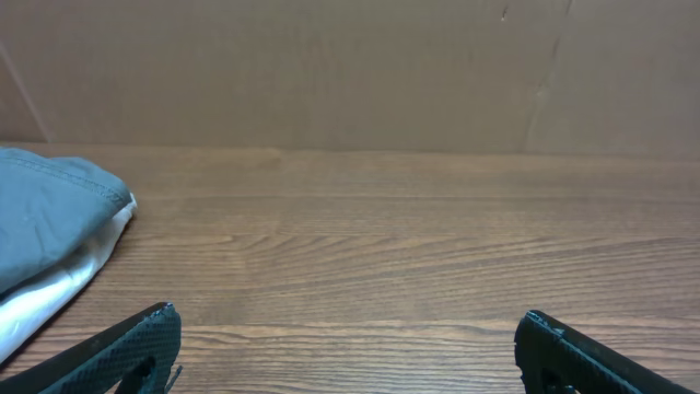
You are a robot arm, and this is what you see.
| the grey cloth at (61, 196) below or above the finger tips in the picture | above |
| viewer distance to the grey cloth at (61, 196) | 297 mm |
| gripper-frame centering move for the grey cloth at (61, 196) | left: 244 mm, then down: 57 mm |
